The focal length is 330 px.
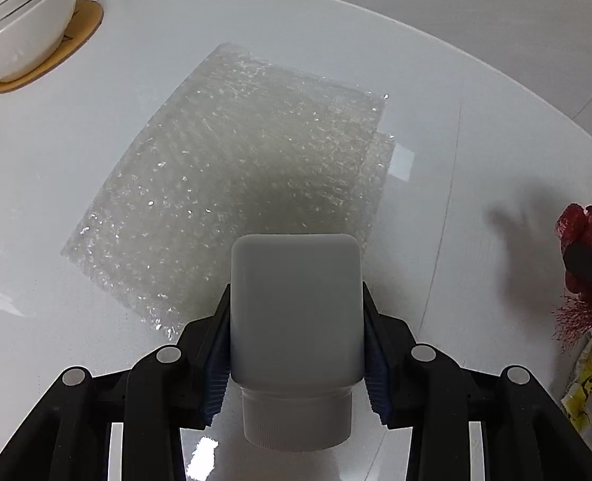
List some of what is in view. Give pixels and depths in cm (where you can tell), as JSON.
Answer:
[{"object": "white counter", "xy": [5, 213]}, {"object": "white bottle", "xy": [296, 303], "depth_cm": 9.1}]

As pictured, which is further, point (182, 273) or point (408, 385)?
point (182, 273)

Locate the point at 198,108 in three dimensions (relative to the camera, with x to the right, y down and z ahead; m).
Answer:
(-0.079, -0.106, 0.242)

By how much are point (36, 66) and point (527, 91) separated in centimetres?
60.4

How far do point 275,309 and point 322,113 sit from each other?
206 mm

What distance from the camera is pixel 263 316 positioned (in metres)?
0.089

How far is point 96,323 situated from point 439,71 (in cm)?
39.1

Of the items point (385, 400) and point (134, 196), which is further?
point (134, 196)

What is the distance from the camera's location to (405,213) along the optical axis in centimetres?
23.1

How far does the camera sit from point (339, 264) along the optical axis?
0.094 m

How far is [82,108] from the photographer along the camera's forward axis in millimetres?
235

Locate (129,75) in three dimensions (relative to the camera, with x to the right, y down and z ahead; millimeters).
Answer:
(-158, -153, 252)

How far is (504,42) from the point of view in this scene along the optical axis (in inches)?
11.05

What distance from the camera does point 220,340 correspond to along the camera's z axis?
8.6 cm

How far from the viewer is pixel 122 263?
0.194 metres

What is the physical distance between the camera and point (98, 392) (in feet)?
0.214

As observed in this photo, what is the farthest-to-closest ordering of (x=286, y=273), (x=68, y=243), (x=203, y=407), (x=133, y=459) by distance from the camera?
1. (x=68, y=243)
2. (x=286, y=273)
3. (x=203, y=407)
4. (x=133, y=459)

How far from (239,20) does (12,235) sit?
30.8 cm
